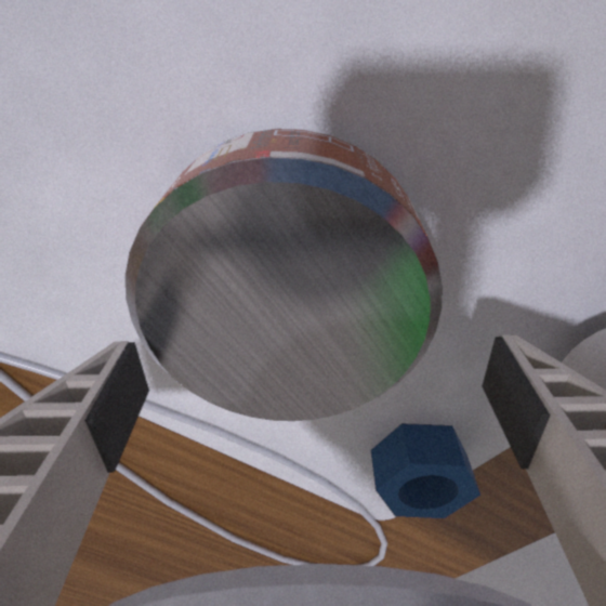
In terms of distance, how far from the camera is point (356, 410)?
18.4 cm

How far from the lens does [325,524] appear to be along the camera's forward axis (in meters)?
0.237

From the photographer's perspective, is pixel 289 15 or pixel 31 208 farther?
pixel 31 208

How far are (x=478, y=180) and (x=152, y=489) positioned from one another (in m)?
0.203

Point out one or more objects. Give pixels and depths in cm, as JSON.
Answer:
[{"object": "can", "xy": [285, 277], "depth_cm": 10.6}, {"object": "nut", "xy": [418, 459], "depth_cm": 17.2}]

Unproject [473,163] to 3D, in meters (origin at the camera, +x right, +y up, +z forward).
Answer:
(0.049, 0.040, 0.124)

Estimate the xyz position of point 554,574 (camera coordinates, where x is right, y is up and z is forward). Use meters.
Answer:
(0.286, -0.309, 0.492)

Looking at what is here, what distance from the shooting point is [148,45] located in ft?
0.358

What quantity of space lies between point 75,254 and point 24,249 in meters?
0.017

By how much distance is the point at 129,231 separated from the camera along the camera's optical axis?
5.46 inches

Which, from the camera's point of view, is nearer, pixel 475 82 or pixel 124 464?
pixel 475 82

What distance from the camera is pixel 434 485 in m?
0.196

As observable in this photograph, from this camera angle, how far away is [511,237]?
0.137m

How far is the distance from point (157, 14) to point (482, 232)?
0.108 m

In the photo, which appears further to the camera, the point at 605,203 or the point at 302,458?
the point at 302,458

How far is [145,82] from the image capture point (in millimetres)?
114

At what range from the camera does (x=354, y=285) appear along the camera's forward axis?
0.107 m

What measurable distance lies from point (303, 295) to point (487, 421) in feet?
0.401
